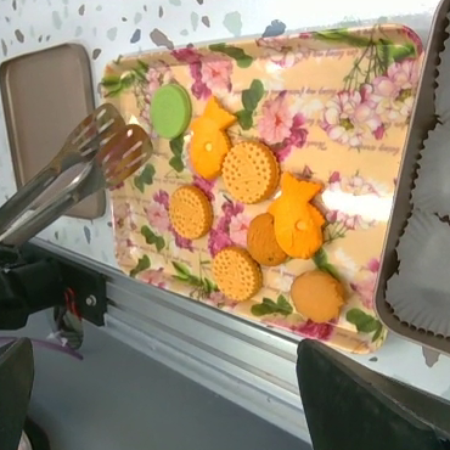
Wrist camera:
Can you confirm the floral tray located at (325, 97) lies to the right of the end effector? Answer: yes
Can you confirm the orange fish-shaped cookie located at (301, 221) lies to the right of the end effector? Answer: yes
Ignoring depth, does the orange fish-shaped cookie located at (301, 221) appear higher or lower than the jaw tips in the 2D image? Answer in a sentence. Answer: In the 2D image, the orange fish-shaped cookie located at (301, 221) appears higher than the jaw tips.
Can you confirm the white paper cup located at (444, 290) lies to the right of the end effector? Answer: yes
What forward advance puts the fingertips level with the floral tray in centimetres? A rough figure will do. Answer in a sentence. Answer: To be level with the floral tray, the gripper must still advance 22 cm.
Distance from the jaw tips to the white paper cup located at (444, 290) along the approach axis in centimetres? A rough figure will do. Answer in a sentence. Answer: Along the gripper's pointing direction, the white paper cup located at (444, 290) lies ahead of the fingertips by 11 cm.
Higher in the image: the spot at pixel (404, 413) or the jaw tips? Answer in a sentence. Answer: In the image, the jaw tips appear higher than the spot at pixel (404, 413).
